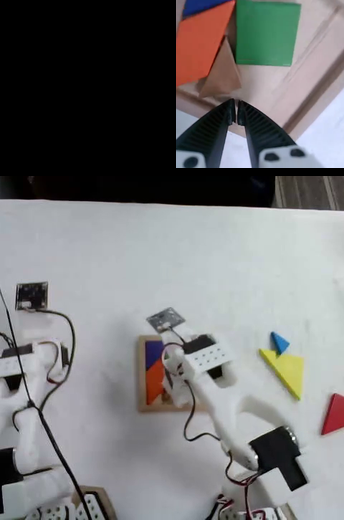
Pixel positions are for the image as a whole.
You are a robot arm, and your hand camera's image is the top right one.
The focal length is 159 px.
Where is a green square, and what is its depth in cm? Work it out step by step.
Location: (266, 33)
Endpoints: (236, 31), (296, 34)
Size in the image = sqrt((296 - 236)^2 + (34 - 31)^2) = 60 px
Actual size ≈ 3.7 cm
Distance = focal length * actual size / size in the image = 159 * 3.7 / 60 = 9.8 cm
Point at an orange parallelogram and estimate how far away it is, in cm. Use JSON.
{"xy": [197, 47], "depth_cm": 10.1}
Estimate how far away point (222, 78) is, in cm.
11.4
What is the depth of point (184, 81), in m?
0.111
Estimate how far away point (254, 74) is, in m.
0.116
